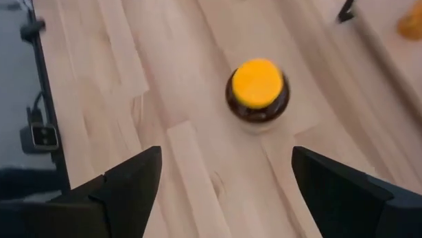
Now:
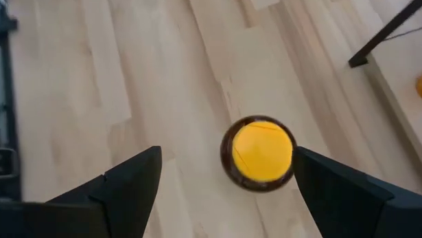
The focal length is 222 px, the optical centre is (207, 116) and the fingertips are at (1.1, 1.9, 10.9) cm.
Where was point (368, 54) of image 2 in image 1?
[352, 5]
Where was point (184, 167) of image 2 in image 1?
[197, 123]
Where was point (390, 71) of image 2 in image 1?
[374, 16]
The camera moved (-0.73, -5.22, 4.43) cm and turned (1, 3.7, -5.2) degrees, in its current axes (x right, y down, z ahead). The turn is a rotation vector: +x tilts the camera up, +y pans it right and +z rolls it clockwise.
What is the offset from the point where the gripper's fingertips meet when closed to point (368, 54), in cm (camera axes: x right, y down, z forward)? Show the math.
Same point in image 1: (352, 5)
Lens distortion: small
With the camera's turn undone = (352, 5) rotated by (-1, -3.7, 5.2) degrees = (340, 26)
Disparity in x = 340 - 368 = -28 px
Pixels from centre = 340 - 207 = 133 px
Depth = (focal length · move right - pixels from centre · move ahead) / disparity = (222 · (-0.73) - 133 · 4.43) / (-28) = (-162.06 - 589.19) / (-28) = -751.25 / (-28) = 26.8 cm
Right of the camera ≈ 19.6 cm
Down from the camera ≈ -7.6 cm
From the fingertips = (right, down, depth) - fingertips = (19.6, -7.6, 26.8) - (1.1, 1.9, 10.9) = (18.5, -9.5, 15.9) cm
Between the fingers? no
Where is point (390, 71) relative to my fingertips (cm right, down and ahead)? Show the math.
Same point in image 1: (374, 16)
Lens distortion: small
With the camera's turn undone = (374, 16) rotated by (-1, -3.7, 5.2) degrees = (359, 39)
Disparity in y = 39 - 71 = -32 px
Pixels from centre = 39 - 116 = -77 px
Depth = (focal length · move down - pixels from centre · move ahead) / disparity = (222 · (-5.22) - (-77) · 4.43) / (-32) = (-1158.84 - (-341.11)) / (-32) = -817.73 / (-32) = 25.6 cm
Right of the camera ≈ 21.4 cm
Down from the camera ≈ -5.2 cm
From the fingertips = (right, down, depth) - fingertips = (21.4, -5.2, 25.6) - (1.1, 1.9, 10.9) = (20.3, -7.1, 14.7) cm
Between the fingers? no
